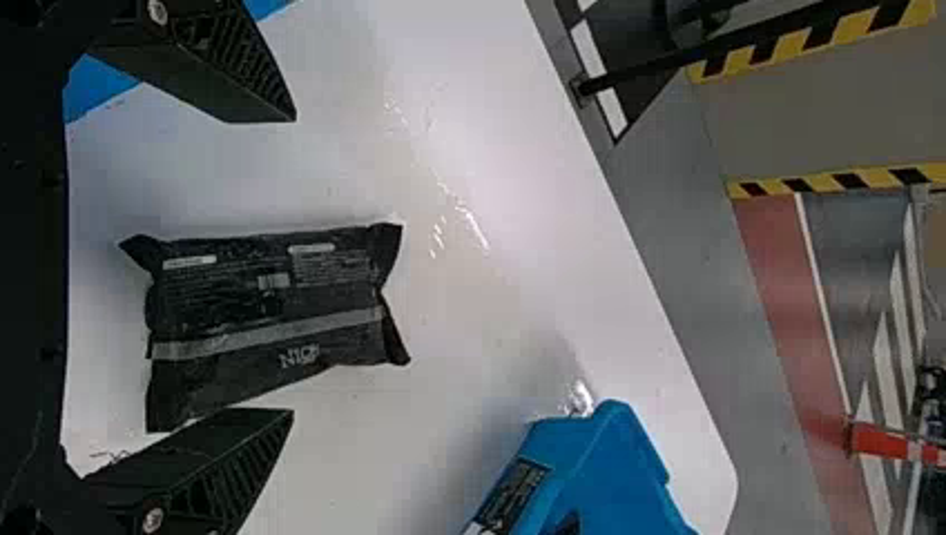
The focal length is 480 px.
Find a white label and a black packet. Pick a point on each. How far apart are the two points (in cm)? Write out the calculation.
White label: at (192, 261), depth: about 21.4 cm
Black packet: at (266, 310), depth: about 23.2 cm
Offset in the image plane: about 3.5 cm
Depth offset = 23.2 - 21.4 = 1.8 cm
Distance = sqrt(offset in the image plane^2 + depth offset^2) = sqrt(3.5^2 + 1.8^2) = 3.9 cm
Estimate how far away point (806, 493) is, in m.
3.247
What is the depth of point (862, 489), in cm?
424.3
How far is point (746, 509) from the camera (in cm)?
263.8
